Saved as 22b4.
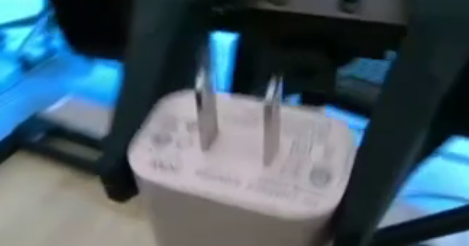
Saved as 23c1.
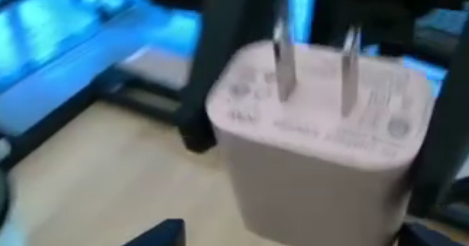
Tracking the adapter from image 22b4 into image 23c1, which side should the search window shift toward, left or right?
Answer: Right
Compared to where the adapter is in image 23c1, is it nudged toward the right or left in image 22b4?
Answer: Left
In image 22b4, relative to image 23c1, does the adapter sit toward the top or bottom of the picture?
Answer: Bottom
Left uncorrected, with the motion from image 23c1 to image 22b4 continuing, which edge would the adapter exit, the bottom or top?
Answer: Bottom
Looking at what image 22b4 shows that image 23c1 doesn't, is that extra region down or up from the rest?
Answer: Up
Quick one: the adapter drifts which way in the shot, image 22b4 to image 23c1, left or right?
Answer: Right
